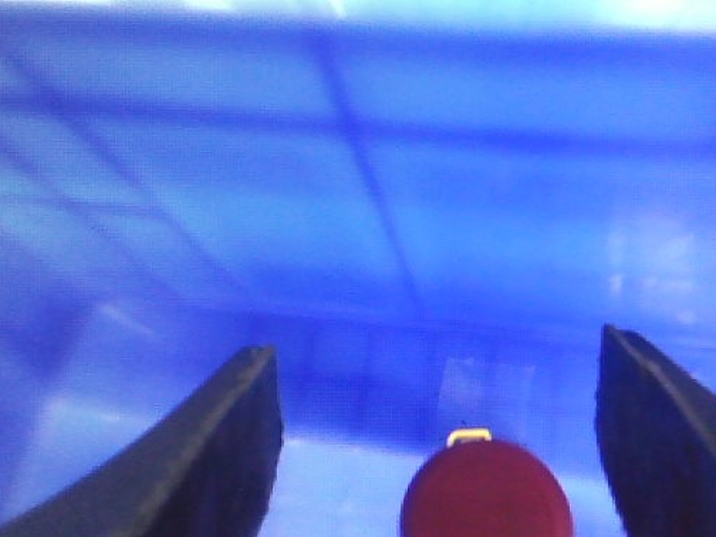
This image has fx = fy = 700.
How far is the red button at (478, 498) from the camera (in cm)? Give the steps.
True size ≈ 3.8 cm
Edges: (405, 498), (564, 498)
Apparent size = 564 - 405 = 159 px
Distance = focal length × true size / apparent size = 700 × 3.8 / 159 = 16.7 cm
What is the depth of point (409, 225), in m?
0.193
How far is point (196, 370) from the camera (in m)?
0.266
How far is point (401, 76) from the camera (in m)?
0.138
